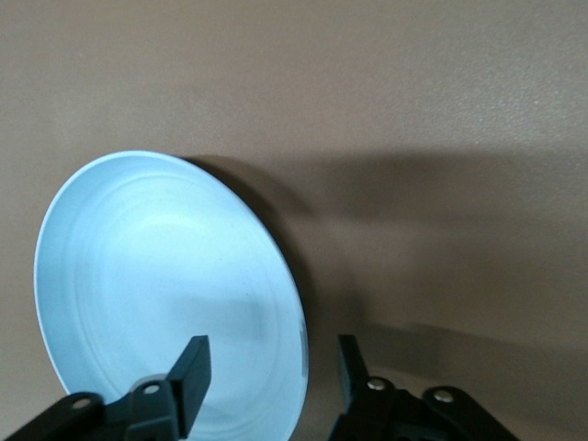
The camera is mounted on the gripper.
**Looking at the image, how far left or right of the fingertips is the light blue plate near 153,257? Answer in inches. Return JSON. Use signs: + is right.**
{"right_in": -3.1}

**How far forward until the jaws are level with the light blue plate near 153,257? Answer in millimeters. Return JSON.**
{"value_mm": 65}

